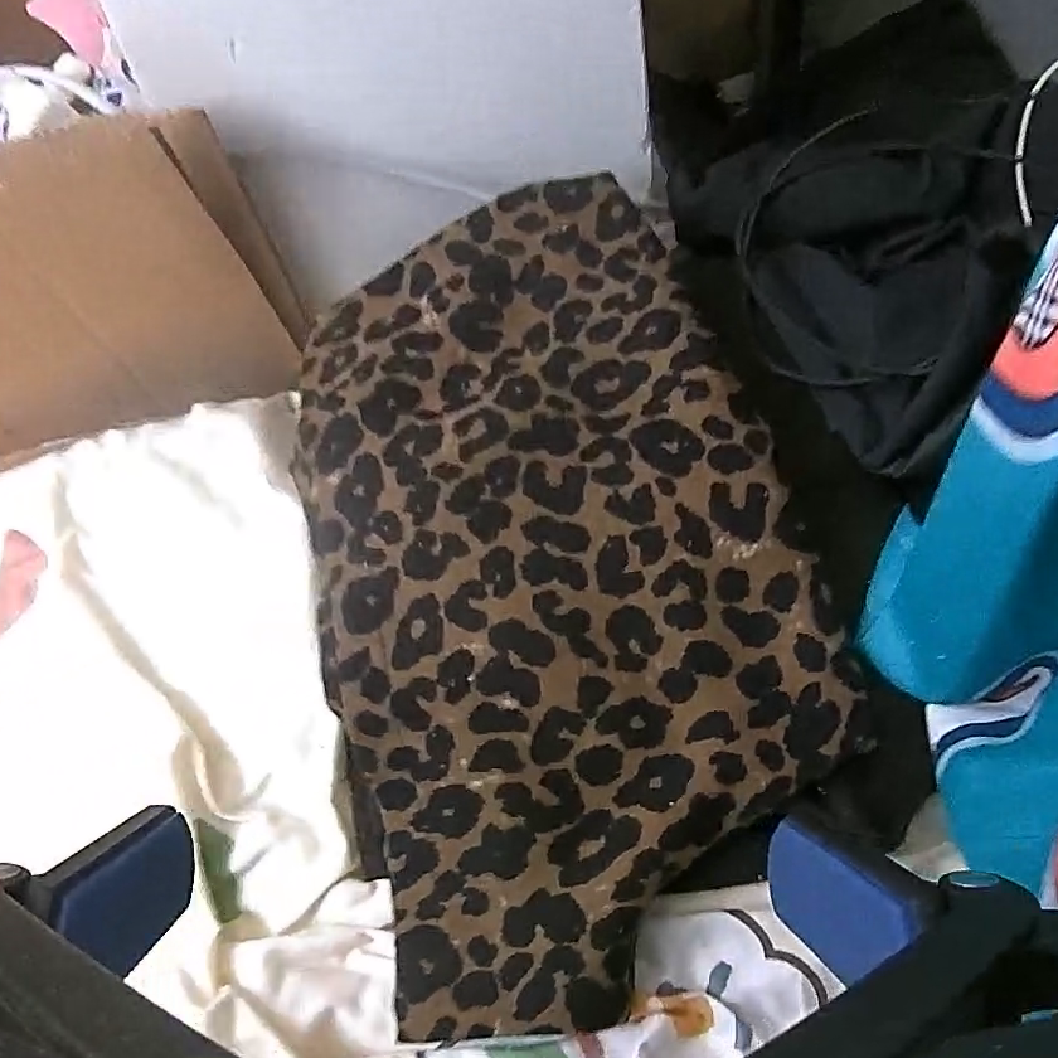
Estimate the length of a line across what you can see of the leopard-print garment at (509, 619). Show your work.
True size ~ 19.8 cm
Edge pixels: (323, 660), (808, 555)
Size in the image = sqrt((808 - 323)**2 + (660 - 555)**2) = 496 px
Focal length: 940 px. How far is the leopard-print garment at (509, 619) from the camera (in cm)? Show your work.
Depth = focal length * true size / size in the image = 940 * 19.8 / 496 = 37.5 cm
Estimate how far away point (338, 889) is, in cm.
38.2
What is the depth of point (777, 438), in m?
0.422
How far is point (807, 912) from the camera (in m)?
0.118
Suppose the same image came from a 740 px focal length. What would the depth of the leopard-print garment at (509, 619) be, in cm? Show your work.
Depth = focal length * true size / size in the image = 740 * 19.8 / 496 = 29.5 cm
